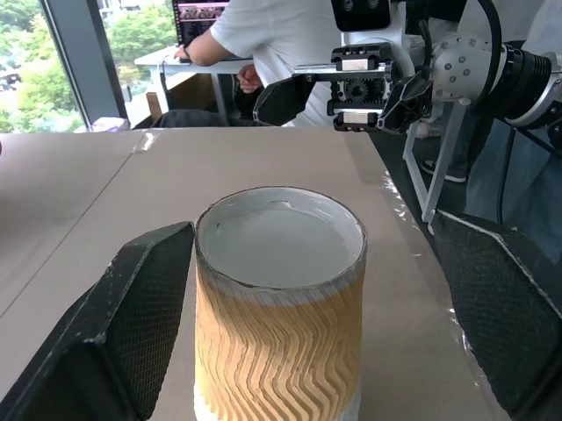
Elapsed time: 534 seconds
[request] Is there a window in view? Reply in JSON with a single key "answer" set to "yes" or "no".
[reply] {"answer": "yes"}
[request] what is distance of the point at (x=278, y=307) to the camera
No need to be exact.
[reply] 9 centimeters, roughly.
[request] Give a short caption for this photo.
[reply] Robot gripper around a ribbed cup
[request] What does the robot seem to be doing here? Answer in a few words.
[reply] Reaching to grasp an object on the table
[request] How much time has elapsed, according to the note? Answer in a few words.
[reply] 534 seconds
